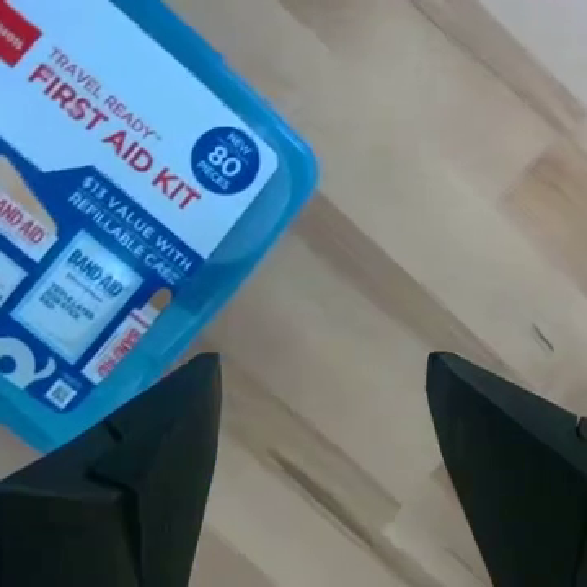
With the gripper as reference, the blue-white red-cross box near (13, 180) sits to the left.
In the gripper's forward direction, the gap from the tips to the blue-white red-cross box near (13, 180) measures 0.064 metres.
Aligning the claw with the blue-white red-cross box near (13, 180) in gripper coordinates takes 0.093 metres to the left and 0.031 metres up.
